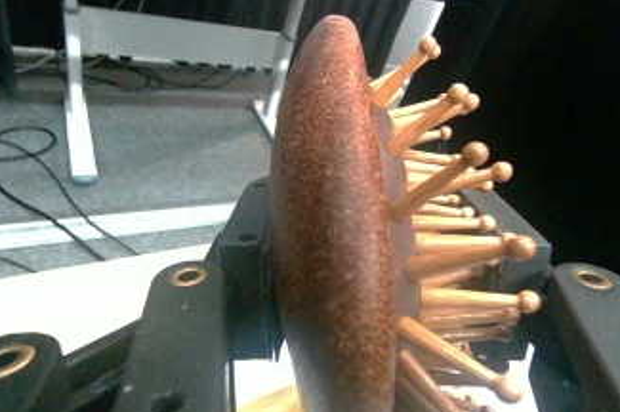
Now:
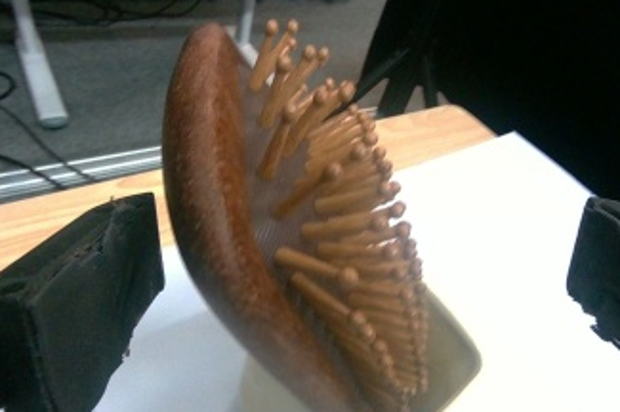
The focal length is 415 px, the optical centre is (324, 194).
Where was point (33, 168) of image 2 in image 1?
[56, 221]
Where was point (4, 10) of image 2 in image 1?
[60, 74]
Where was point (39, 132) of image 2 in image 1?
[68, 187]
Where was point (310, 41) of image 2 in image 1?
hidden
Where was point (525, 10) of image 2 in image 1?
[535, 111]
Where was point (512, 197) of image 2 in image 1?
hidden
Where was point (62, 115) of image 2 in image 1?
[92, 172]
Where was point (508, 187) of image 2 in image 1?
hidden
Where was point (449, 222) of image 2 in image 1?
hidden
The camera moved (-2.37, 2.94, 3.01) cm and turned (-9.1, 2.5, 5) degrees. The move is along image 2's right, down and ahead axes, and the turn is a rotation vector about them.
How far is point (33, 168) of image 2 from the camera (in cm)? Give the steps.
Same point in image 1: (56, 221)
Lens distortion: small
With the camera's turn undone = (56, 221) rotated by (9.1, -2.5, -5) degrees = (31, 180)
Disparity in y = 180 - 168 = 12 px
Pixels from centre = 180 - 194 = -14 px
Depth = (focal length · move down - pixels from centre · move ahead) / disparity = (415 · 2.94 - (-14) · 3.01) / 12 = (1220.1 - (-42.14)) / 12 = 1262.24 / 12 = 105.2 cm
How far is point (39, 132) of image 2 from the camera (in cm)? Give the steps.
Same point in image 1: (68, 187)
Lens distortion: small
With the camera's turn undone = (68, 187) rotated by (9.1, -2.5, -5) degrees = (37, 144)
Disparity in y = 144 - 132 = 12 px
Pixels from centre = 144 - 194 = -50 px
Depth = (focal length · move down - pixels from centre · move ahead) / disparity = (415 · 2.94 - (-50) · 3.01) / 12 = (1220.1 - (-150.5)) / 12 = 1370.6 / 12 = 114.2 cm
